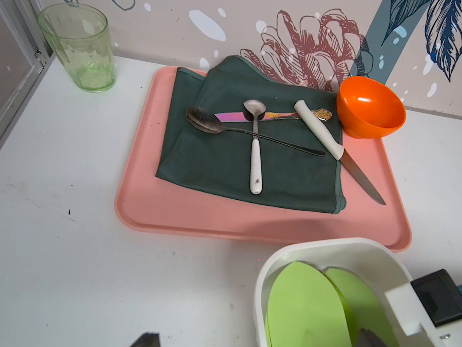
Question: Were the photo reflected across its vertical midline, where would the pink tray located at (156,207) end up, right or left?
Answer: Right

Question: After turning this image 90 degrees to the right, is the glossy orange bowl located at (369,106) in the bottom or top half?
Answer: Bottom

